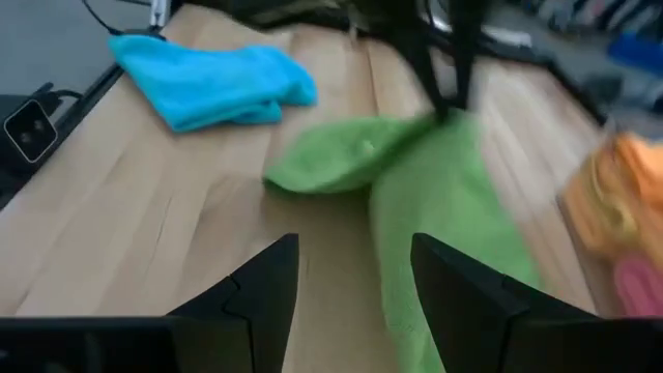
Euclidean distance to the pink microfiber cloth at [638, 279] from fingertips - 31 cm
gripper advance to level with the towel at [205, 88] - 30 cm
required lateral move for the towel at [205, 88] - Left
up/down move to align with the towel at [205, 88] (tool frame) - Up: 3 cm
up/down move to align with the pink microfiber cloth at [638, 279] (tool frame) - Down: 11 cm
